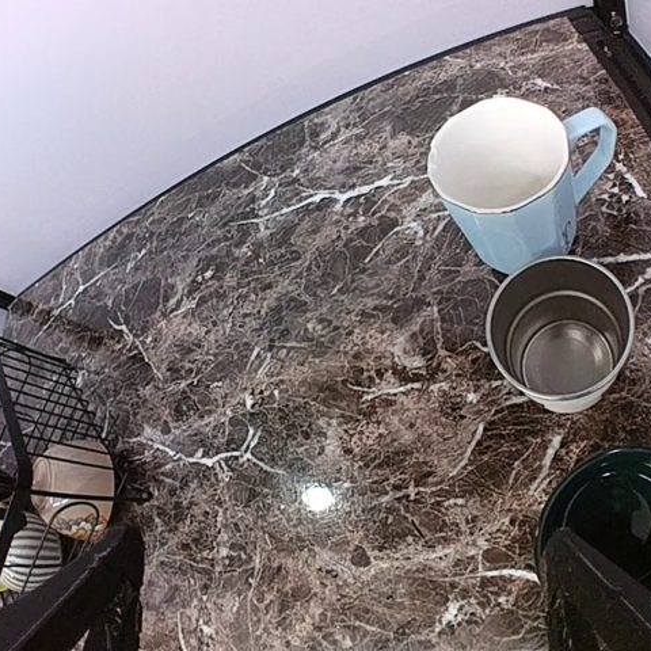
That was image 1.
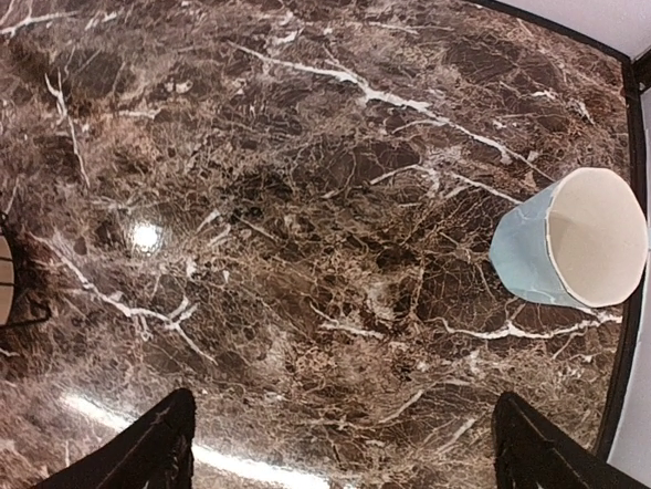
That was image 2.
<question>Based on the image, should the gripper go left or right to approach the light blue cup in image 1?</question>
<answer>Right.</answer>
